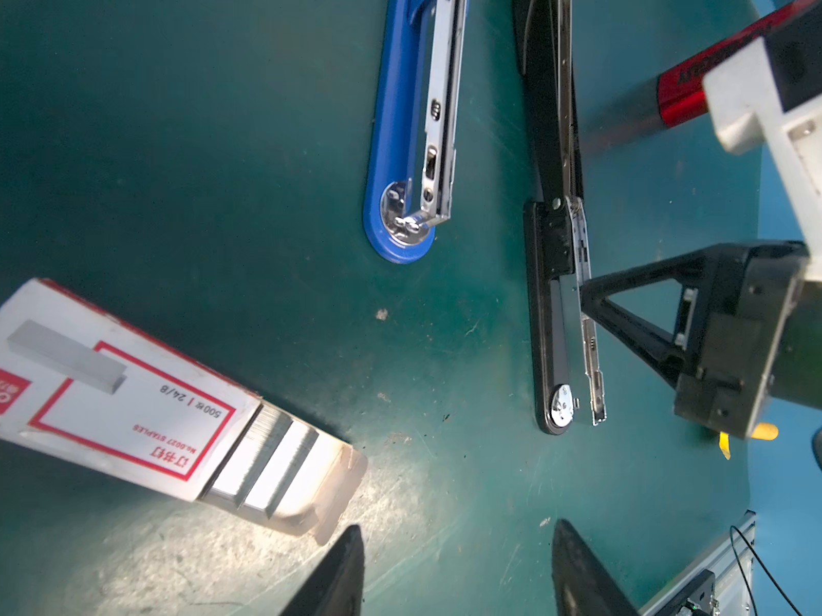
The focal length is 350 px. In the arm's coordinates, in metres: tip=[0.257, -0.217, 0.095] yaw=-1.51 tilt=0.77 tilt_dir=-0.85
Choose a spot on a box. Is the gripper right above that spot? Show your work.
Box: at (81, 390)
Going straight down, the gripper lands at: (349, 451)
Offset right in the image ≈ -0.081 m
Offset up in the image ≈ 0.036 m
Image right, in the arm's axes = (cos(yaw), sin(yaw)) = (cos(-1.51), sin(-1.51)) = (0.061, -0.998)
Image up, in the arm's axes = (-sin(yaw), cos(yaw)) = (0.998, 0.061)
Move = offset right × image right + offset up × image up = -0.081 × (0.061, -0.998) + 0.036 × (0.998, 0.061) = (0.031, 0.083) m
New position = tip + move = (0.257, -0.217) + (0.031, 0.083) = (0.288, -0.134) m
Length of the move = √(0.031² + 0.083²) = 0.089 m
Lined up (within 0.02 m)? 0.089 ≥ 0.02, so no
